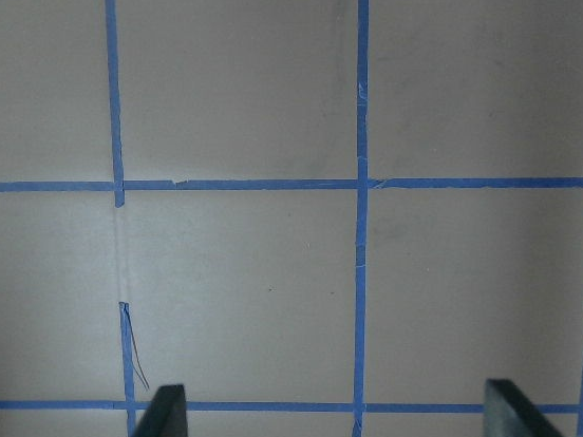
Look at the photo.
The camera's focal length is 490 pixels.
Along the viewing direction, how far away is point (196, 368)?
=> around 52.8 cm
What's the distance from my viewpoint to point (427, 374)?
=> around 51.9 cm
Need the camera-distance difference: point (93, 230) minus point (515, 424).
=> around 38.6 cm
how far between point (196, 368) and point (515, 424)
=> around 44.7 cm
What is the depth value of point (242, 310)?
=> around 51.6 cm
Let me check the distance from point (242, 310) to point (64, 81).
=> around 29.1 cm
